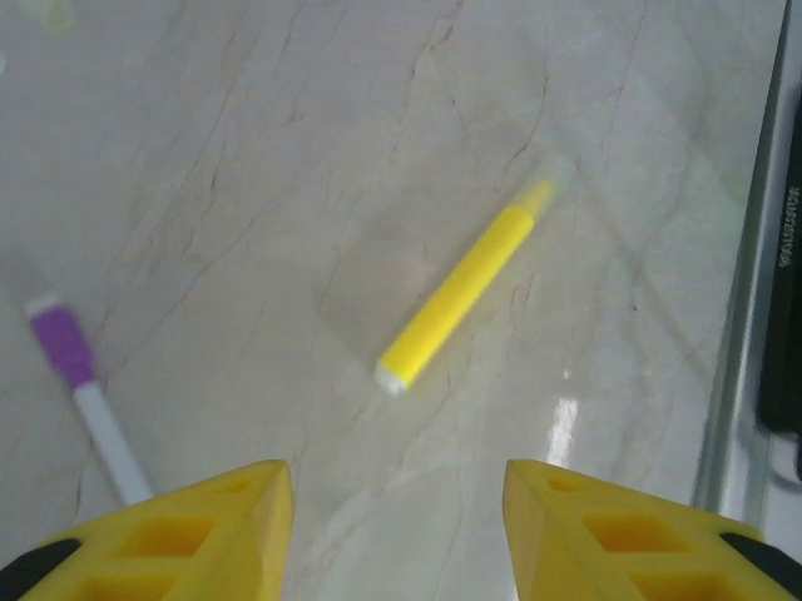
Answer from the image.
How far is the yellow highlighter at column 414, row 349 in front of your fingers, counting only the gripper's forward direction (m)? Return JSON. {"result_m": 0.110}
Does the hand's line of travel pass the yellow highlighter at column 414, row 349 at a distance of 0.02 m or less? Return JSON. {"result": false}
